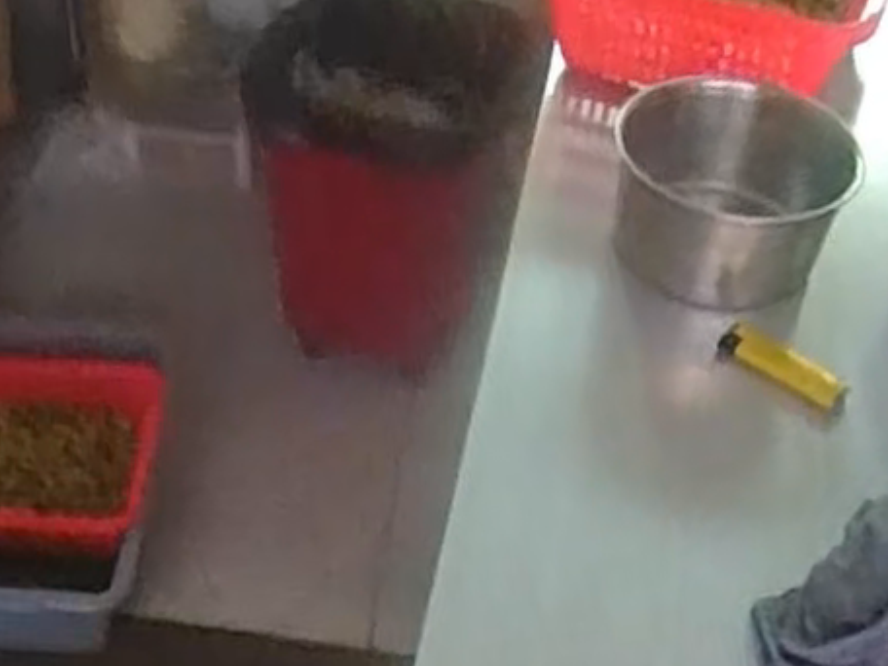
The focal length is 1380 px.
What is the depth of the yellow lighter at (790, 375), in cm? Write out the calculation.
Edges: (722, 333), (844, 401)
Physical span ≈ 8.3 cm
Apparent span = √((844 − 722)² + (401 − 333)²) = 140 px
Depth = focal length × physical span ÷ apparent span = 1380 × 8.3 ÷ 140 = 81.8 cm
